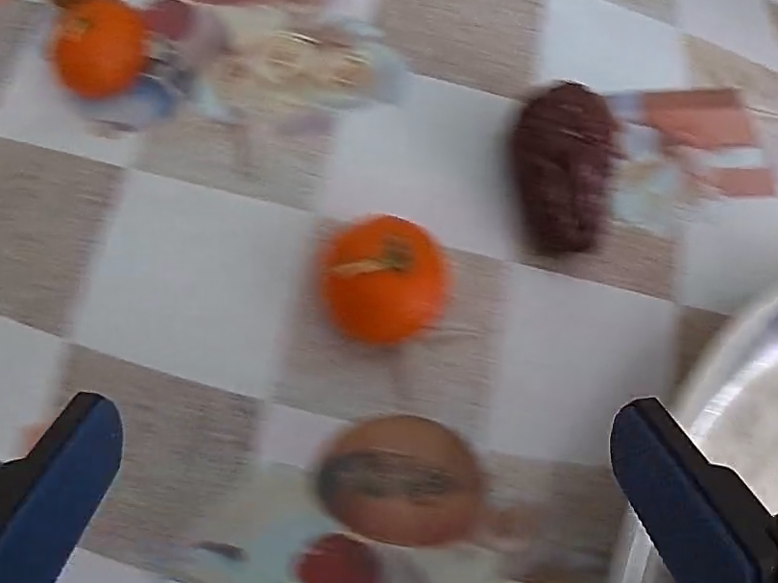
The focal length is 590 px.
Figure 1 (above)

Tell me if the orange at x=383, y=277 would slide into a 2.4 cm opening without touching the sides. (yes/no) No.
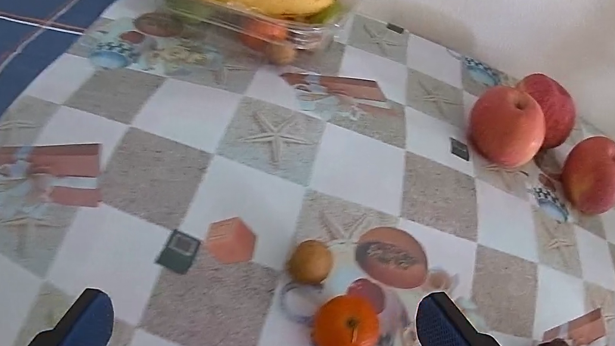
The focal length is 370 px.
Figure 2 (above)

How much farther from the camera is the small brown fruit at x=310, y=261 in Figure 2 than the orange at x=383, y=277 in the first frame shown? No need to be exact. 4 cm.
